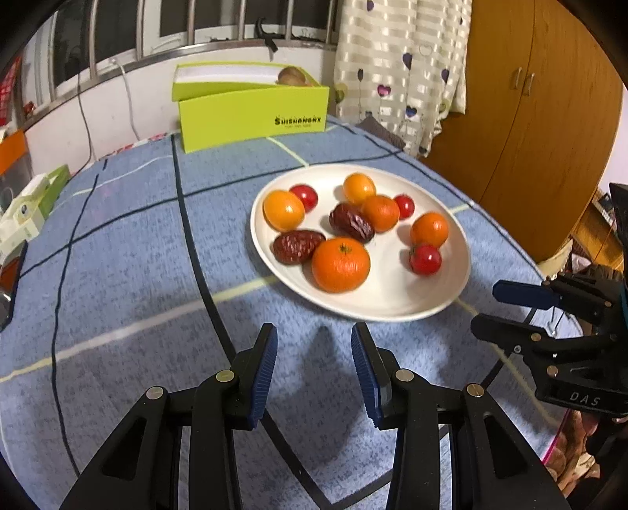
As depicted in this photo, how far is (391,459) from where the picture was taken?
9.9 cm

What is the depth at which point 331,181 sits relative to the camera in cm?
25.7

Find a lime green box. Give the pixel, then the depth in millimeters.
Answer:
(251, 113), 338 millimeters

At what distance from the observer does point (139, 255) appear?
0.181 meters

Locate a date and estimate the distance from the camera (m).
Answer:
(297, 247), 0.173 m

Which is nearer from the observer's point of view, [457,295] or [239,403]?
[239,403]

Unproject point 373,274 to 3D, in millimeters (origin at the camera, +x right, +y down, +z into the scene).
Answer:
(47, 6, 185)

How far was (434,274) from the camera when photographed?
0.187 meters

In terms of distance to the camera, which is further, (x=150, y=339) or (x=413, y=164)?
(x=413, y=164)

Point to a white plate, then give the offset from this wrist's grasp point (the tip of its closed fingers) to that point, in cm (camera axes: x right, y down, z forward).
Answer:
(392, 309), offset (5.5, -0.5, 3.1)

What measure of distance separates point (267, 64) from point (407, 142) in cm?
63.8

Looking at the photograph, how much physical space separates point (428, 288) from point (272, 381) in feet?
0.442

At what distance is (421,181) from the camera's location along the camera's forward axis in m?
0.307

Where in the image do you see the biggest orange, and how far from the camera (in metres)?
[340,265], 0.151 metres

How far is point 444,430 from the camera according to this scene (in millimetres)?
110

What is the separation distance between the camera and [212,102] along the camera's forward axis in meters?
0.291

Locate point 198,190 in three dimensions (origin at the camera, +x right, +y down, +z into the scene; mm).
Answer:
(-136, -91, 253)

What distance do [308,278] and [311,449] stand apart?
11.7 cm

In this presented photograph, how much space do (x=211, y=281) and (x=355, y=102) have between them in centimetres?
72.3

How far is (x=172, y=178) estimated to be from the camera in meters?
0.270

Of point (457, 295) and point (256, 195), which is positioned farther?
point (256, 195)

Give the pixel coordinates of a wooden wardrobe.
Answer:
(530, 98)
